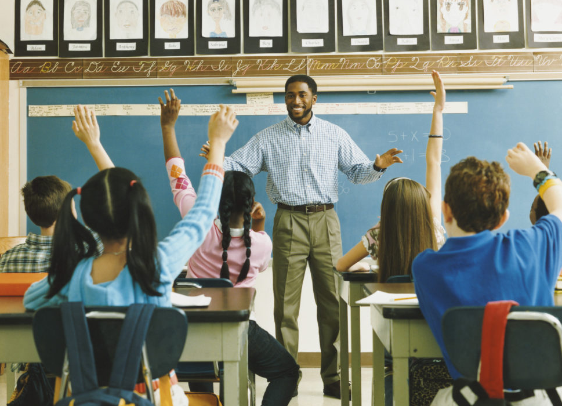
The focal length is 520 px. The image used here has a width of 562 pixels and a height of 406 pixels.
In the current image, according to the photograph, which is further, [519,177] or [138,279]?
[519,177]

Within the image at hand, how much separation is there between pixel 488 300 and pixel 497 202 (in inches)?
9.5

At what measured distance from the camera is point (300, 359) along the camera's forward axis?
369 centimetres

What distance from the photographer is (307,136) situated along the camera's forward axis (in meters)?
3.21

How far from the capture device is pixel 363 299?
1408mm

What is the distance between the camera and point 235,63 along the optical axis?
368cm

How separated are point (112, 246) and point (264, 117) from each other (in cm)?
253

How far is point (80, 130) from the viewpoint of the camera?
5.72 feet

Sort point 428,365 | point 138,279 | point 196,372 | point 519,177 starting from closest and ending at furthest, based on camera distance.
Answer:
1. point 138,279
2. point 428,365
3. point 196,372
4. point 519,177

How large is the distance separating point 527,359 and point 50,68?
3651mm

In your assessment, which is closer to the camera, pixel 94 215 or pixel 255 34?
pixel 94 215

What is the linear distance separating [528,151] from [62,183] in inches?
71.1

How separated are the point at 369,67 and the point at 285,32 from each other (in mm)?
641

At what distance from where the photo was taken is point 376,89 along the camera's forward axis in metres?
3.67

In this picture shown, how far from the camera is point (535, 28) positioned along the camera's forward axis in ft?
12.0

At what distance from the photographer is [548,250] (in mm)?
1254

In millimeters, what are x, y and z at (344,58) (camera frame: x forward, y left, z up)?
(3666, -445, 1019)

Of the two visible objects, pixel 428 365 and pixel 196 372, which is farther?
pixel 196 372

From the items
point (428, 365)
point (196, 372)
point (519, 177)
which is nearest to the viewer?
point (428, 365)

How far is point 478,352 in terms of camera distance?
111 centimetres

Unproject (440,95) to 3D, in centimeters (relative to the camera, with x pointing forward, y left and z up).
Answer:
(241, -74, 50)

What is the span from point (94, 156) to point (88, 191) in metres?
0.58

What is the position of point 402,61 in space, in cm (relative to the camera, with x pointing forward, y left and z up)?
(366, -85, 99)
